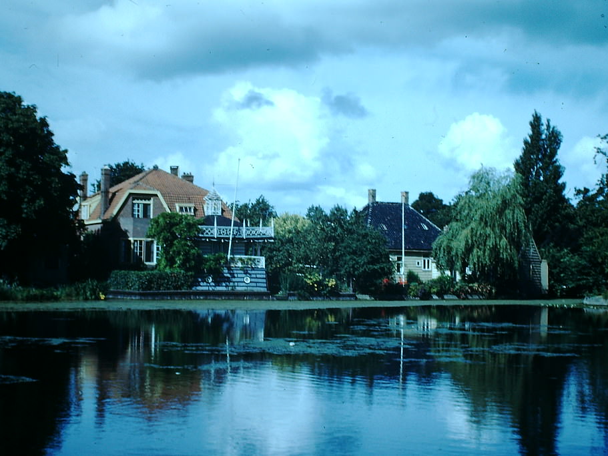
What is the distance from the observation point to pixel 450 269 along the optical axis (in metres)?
60.3

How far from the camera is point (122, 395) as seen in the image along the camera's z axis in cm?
1436

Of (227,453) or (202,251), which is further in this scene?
(202,251)

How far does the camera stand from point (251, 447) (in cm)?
1087

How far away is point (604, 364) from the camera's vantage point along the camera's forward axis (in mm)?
20617

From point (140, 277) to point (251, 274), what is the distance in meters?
8.31

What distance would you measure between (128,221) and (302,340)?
37.6 metres

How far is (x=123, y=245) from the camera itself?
60.0 m

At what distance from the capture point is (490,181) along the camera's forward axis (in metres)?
60.7

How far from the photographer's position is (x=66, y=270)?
59.8 metres

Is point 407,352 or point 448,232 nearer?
point 407,352

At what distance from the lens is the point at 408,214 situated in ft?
244

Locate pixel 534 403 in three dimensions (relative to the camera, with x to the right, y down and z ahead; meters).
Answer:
(4.20, 3.19, 14.63)

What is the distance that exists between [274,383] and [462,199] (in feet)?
153

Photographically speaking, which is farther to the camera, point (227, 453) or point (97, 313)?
point (97, 313)

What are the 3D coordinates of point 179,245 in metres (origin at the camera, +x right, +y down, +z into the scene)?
(-7.85, 1.09, 50.31)

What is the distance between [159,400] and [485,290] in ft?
165

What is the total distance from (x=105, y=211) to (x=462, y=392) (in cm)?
5214

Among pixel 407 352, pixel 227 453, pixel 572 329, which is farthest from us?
pixel 572 329

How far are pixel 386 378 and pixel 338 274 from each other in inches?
1572

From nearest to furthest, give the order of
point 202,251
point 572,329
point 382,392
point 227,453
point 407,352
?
1. point 227,453
2. point 382,392
3. point 407,352
4. point 572,329
5. point 202,251

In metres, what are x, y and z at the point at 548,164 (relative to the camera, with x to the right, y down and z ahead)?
(23.74, -6.16, 78.25)

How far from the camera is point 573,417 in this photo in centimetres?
1350
